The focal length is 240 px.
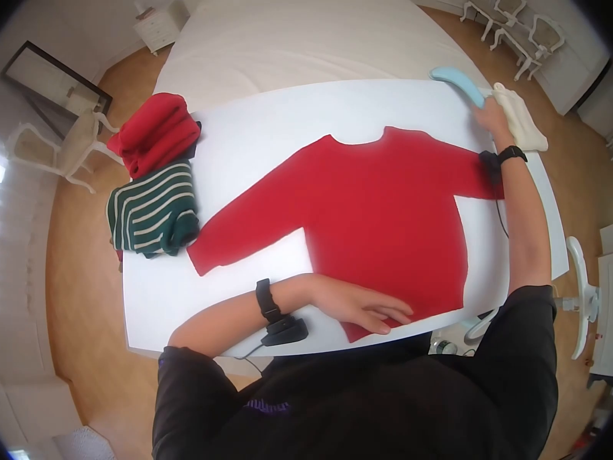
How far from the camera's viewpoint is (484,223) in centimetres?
39.1

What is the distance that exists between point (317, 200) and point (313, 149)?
113mm

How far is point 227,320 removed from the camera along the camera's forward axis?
34.5cm

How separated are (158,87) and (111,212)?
1.044m

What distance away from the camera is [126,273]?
1.436 feet

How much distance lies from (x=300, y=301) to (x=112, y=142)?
54.0 centimetres

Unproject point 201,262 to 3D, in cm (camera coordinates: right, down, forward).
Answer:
(-20.2, 6.3, 42.0)

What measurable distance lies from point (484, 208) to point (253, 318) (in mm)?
501

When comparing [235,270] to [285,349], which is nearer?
[285,349]

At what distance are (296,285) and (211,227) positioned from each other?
0.719 feet

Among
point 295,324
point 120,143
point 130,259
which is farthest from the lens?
point 130,259

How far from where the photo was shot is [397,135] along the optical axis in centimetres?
44.9

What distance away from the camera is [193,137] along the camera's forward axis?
0.459 metres

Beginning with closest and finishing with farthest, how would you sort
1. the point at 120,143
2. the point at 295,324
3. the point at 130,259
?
the point at 295,324
the point at 120,143
the point at 130,259

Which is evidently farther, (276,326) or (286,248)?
(286,248)

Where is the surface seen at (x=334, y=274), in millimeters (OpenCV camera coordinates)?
(49, 77, 400)

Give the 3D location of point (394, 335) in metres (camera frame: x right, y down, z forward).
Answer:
(0.165, 0.193, 0.382)

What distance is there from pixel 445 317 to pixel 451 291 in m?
0.079

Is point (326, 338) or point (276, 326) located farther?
point (326, 338)

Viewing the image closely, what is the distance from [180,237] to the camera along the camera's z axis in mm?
393

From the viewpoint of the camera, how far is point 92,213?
1.219 m

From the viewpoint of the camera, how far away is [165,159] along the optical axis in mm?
433

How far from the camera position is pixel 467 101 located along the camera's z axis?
1.520 ft
